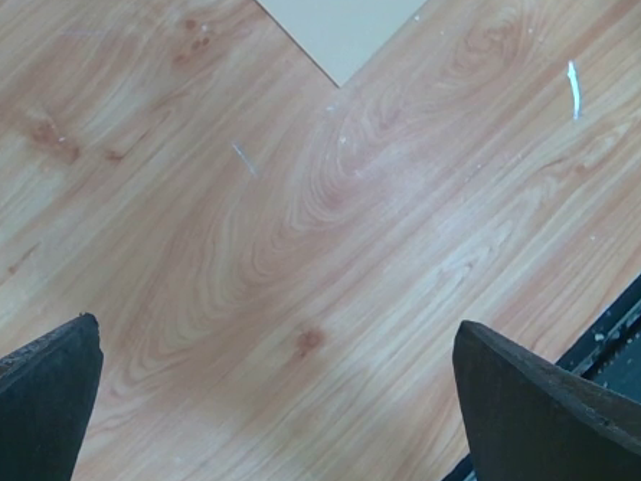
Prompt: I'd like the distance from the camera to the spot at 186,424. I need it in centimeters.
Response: 32.7 centimeters.

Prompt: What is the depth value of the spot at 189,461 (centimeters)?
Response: 32.8 centimeters.

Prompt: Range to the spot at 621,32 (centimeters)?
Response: 37.6 centimeters.

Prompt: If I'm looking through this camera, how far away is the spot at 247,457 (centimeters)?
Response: 33.5 centimeters.

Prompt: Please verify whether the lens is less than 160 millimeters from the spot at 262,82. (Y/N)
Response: N.

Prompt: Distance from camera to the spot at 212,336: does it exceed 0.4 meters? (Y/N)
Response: N.

